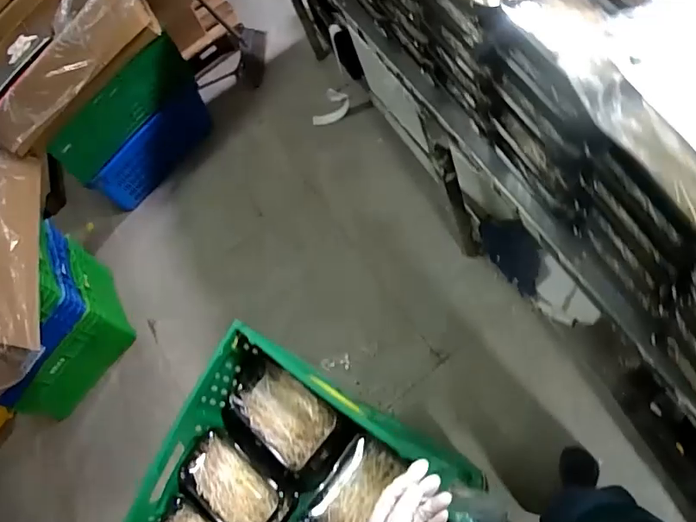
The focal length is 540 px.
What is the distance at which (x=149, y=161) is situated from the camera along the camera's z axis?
2.096 metres

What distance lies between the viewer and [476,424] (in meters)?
1.422

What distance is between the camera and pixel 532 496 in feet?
4.148

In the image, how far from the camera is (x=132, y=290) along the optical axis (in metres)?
2.134

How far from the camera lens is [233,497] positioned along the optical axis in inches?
32.45

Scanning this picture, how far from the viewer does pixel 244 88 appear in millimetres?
2275

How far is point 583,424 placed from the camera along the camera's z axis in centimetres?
128.7

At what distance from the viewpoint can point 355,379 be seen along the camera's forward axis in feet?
5.291

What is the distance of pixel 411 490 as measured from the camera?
1.610 ft
